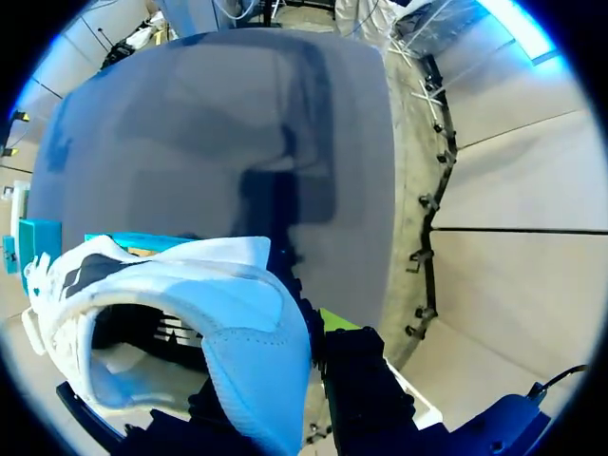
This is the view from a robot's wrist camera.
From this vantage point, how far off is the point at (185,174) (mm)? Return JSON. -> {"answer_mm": 350}
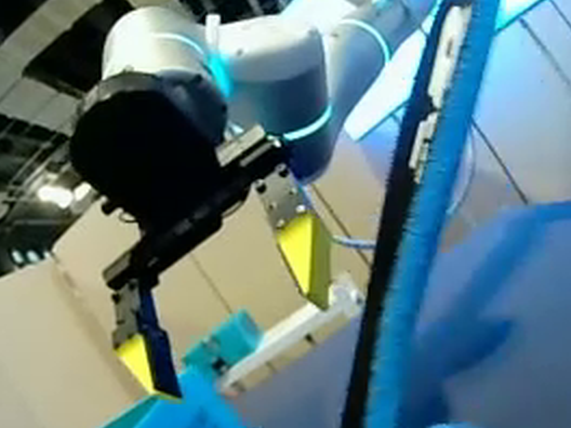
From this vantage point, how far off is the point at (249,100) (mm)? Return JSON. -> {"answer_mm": 408}
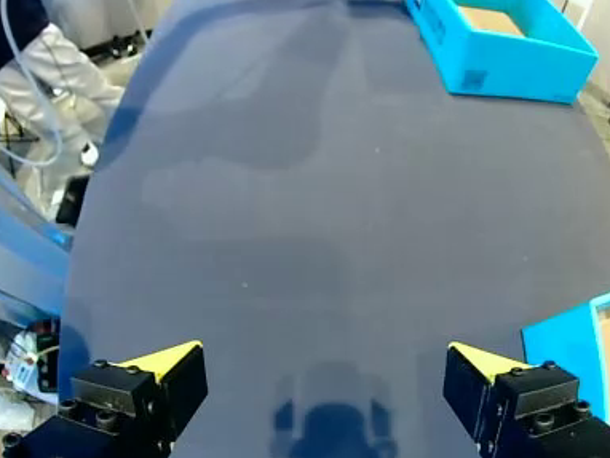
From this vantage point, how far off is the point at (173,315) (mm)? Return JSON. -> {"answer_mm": 397}
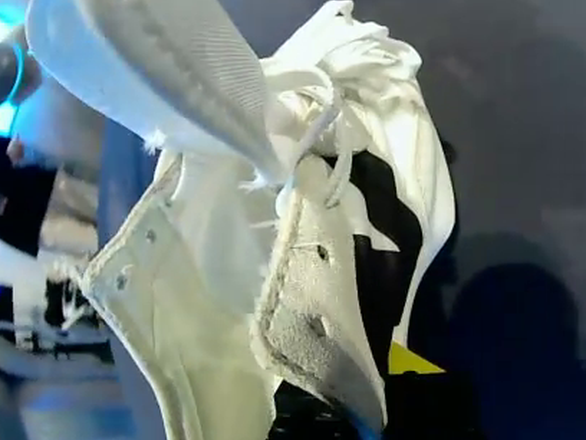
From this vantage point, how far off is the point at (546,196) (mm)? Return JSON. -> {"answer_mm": 121}
